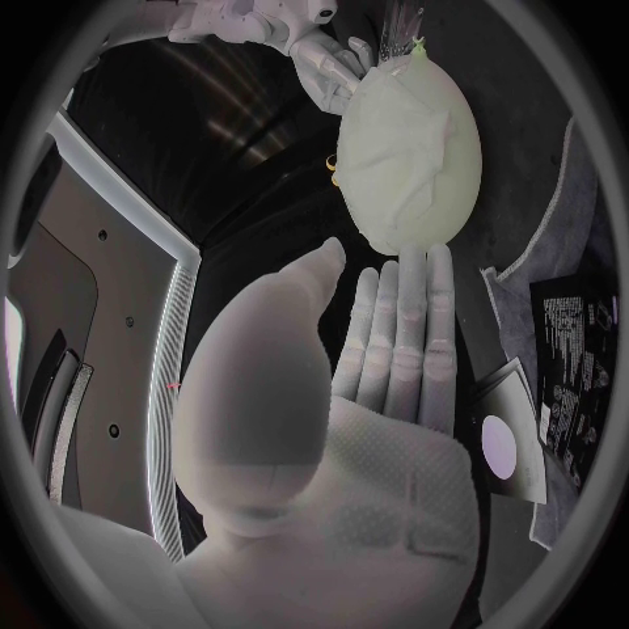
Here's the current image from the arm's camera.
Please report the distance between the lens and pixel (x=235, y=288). ~45 in.
